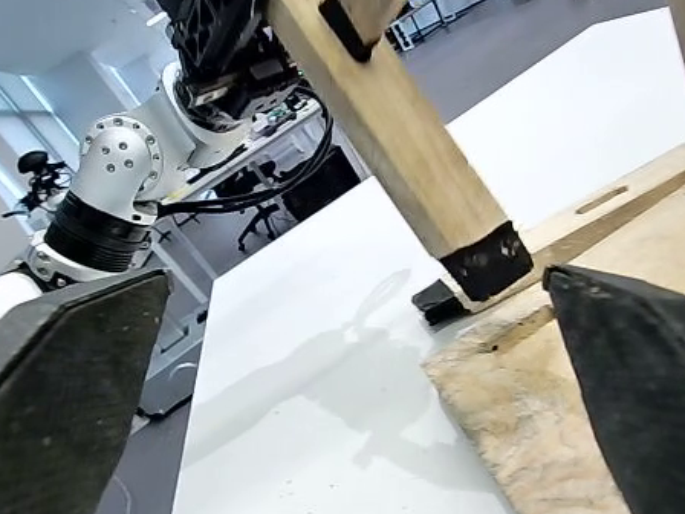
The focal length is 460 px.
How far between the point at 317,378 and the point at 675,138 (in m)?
0.307

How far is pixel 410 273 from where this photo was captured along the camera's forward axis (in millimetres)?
384

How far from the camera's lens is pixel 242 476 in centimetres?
29.1

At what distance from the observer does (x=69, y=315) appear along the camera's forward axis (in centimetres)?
7.0

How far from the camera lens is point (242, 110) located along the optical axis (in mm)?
271

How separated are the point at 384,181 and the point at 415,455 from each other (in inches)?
5.27

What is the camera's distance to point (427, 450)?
0.743 feet

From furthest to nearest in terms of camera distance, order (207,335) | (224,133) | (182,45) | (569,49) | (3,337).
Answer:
1. (569,49)
2. (207,335)
3. (224,133)
4. (182,45)
5. (3,337)

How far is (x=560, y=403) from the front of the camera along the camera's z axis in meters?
0.180

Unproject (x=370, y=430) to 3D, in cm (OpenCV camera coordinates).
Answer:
(1.6, 9.7, 25.9)

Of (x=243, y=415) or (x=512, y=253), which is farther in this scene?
(x=243, y=415)

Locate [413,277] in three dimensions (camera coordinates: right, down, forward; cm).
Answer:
(5.8, 1.7, 37.6)

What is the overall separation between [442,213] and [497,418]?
0.088m

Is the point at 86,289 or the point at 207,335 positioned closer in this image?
the point at 86,289

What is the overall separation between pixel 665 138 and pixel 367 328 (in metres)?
0.259

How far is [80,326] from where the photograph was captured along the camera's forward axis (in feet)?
0.237

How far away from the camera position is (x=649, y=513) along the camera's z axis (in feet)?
0.214

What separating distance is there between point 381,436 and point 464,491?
0.204ft

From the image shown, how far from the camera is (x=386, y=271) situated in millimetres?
409

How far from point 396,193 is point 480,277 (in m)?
0.052

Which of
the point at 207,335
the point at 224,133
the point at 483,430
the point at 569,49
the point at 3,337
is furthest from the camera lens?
the point at 569,49

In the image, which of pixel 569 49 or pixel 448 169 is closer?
pixel 448 169

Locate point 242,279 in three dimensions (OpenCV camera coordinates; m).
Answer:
(-0.132, 0.029, 0.619)
